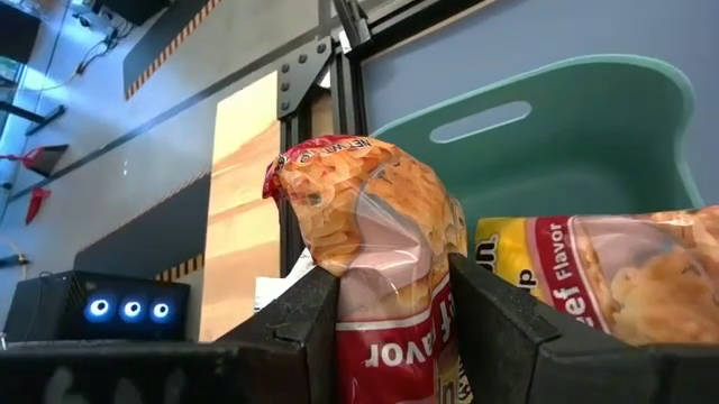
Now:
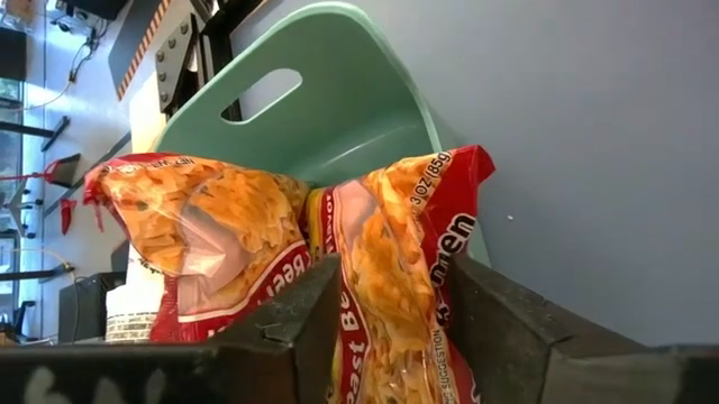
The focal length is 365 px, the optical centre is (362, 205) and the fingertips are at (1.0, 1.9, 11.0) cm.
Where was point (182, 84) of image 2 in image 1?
[307, 97]
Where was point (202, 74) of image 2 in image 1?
[337, 91]
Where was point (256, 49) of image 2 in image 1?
[511, 83]
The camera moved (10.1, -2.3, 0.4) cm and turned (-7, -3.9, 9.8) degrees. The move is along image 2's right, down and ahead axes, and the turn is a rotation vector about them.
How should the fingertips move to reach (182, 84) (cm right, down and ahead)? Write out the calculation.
Same point in image 1: (307, 97)
Lens distortion: small
Without the rotation = (307, 97) rotated by (7, 3.9, -9.8) degrees = (308, 57)
Parallax in x = 308 - 182 = 126 px
Pixels from centre = 308 - 362 = -54 px
Depth = (focal length · move right - pixels from centre · move ahead) / parallax = (365 · 10.1 - (-54) · 0.4) / 126 = (3686.5 - (-21.6)) / 126 = 3708.1 / 126 = 29.4 cm
Right of the camera ≈ -14.7 cm
Down from the camera ≈ -9.8 cm
From the fingertips = (right, down, depth) - fingertips = (-14.7, -9.8, 29.4) - (1.0, 1.9, 11.0) = (-15.7, -11.7, 18.4) cm
If I closed now, would that point be between the fingertips? no
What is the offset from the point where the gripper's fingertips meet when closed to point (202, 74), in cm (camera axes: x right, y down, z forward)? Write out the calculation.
Same point in image 1: (337, 91)
Lens distortion: small
Without the rotation = (337, 91) rotated by (7, 3.9, -9.8) degrees = (337, 45)
Parallax in x = 337 - 202 = 135 px
Pixels from centre = 337 - 362 = -25 px
Depth = (focal length · move right - pixels from centre · move ahead) / parallax = (365 · 10.1 - (-25) · 0.4) / 135 = (3686.5 - (-10)) / 135 = 3696.5 / 135 = 27.4 cm
Right of the camera = (x - centre x) · depth / focal length = (202 - 362) · 27.4 / 365 = -12.0 cm
Down from the camera = (y - centre y) · depth / focal length = (74 - 205) · 27.4 / 365 = -9.8 cm
From the fingertips = (right, down, depth) - fingertips = (-12.0, -9.8, 27.4) - (1.0, 1.9, 11.0) = (-13.0, -11.7, 16.4) cm
If I closed now, would that point be between the fingertips? no
